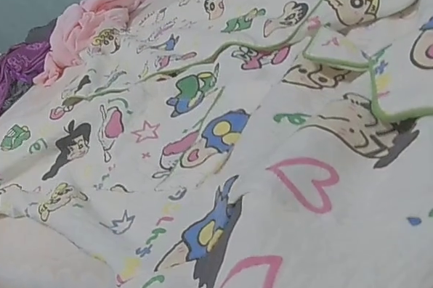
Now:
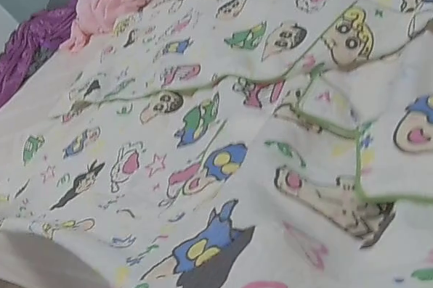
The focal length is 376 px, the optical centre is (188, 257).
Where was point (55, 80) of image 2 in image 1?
[30, 110]
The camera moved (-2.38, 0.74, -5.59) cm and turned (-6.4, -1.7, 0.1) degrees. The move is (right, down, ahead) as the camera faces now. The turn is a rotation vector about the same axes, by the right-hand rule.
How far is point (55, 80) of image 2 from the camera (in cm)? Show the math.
Same point in image 1: (30, 110)
Lens distortion: too large to triangulate
Depth by eye ≈ 67.0 cm
